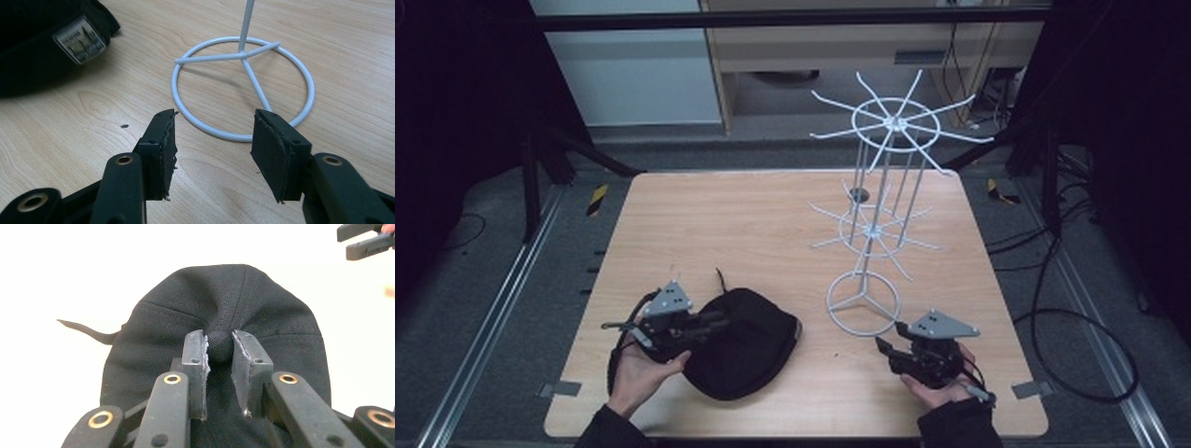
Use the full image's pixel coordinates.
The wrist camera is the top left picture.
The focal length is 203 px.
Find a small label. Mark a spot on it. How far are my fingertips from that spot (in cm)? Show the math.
Where the fingertips would meet: pixel (213, 123), depth ≈ 11.2 cm
Small label: pixel (78, 39), depth ≈ 17.9 cm
Forward = object depth − fingertip depth = 17.9 − 11.2 = 6.7 cm
Right of the fingertips ≈ -11.4 cm
Down from the fingertips ≈ -7.1 cm
Distance = √(forward² + right² + down²) = √(6.7² + (-11.4)² + (-7.1)²) = 15.0 cm
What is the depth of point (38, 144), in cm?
16.7
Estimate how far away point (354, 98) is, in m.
0.184
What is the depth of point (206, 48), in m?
0.231
